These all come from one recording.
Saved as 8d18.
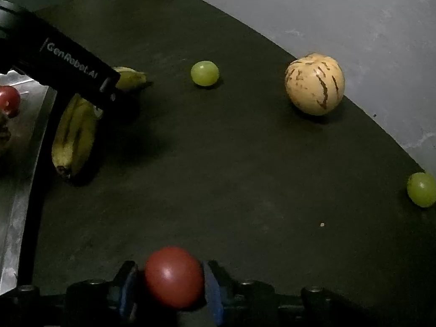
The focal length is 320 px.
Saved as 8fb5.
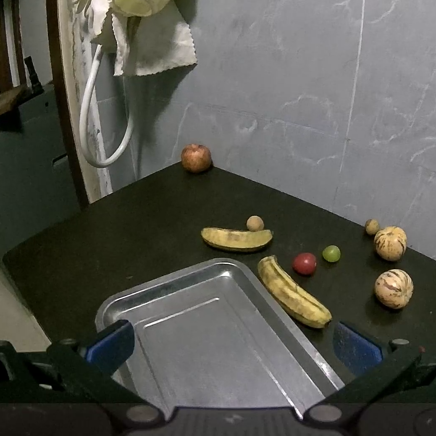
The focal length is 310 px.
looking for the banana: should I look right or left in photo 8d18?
left

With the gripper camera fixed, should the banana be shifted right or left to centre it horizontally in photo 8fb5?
left

